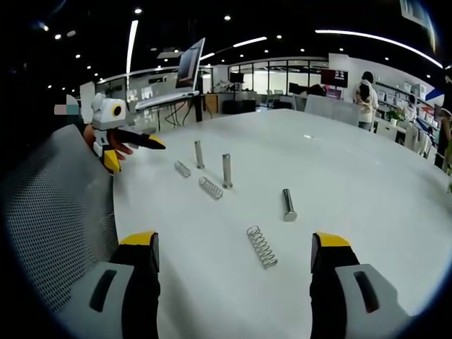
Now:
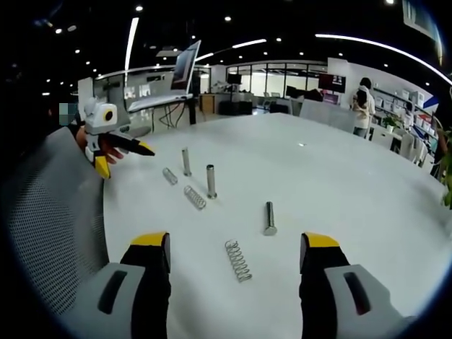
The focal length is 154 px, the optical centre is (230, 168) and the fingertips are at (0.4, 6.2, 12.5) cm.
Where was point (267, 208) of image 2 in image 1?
[284, 194]
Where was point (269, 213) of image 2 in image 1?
[287, 199]
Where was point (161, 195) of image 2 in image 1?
[174, 188]
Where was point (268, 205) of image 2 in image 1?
[285, 192]
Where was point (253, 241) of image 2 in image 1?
[274, 227]
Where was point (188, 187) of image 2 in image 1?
[203, 178]
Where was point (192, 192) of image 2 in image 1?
[207, 182]
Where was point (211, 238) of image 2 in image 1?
[230, 227]
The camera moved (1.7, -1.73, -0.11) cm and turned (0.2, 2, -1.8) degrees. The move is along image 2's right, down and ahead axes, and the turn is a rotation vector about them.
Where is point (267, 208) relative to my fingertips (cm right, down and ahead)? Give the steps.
In image 1: (284, 194)
Lens distortion: small
Without the rotation = (284, 194) rotated by (-0.2, -2, 1.8) degrees = (277, 196)
Disparity in y = 196 − 208 = -12 px
Pixels from centre = 196 − 168 = 28 px
Depth = (focal length × move down − pixels from centre × move ahead) / disparity = (154 × (-1.73) − 28 × (-0.11)) / (-12) = (-266.42 − (-3.08)) / (-12) = -263.34 / (-12) = 21.9 cm
Right of the camera ≈ 5.5 cm
Down from the camera ≈ 5.9 cm
From the fingertips = (right, down, depth) − fingertips = (5.5, 5.9, 21.9) − (0.4, 6.2, 12.5) = (5.1, -0.3, 9.4) cm
Between the fingers? no
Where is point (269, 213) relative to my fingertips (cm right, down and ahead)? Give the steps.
In image 1: (287, 199)
Lens distortion: small
Without the rotation = (287, 199) rotated by (-0.2, -2, 1.8) degrees = (280, 201)
Disparity in y = 201 − 213 = -12 px
Pixels from centre = 201 − 168 = 33 px
Depth = (focal length × move down − pixels from centre × move ahead) / disparity = (154 × (-1.73) − 33 × (-0.11)) / (-12) = (-266.42 − (-3.63)) / (-12) = -262.79 / (-12) = 21.9 cm
Right of the camera ≈ 5.8 cm
Down from the camera ≈ 6.7 cm
From the fingertips = (right, down, depth) − fingertips = (5.8, 6.7, 21.9) − (0.4, 6.2, 12.5) = (5.4, 0.5, 9.4) cm
Between the fingers? no
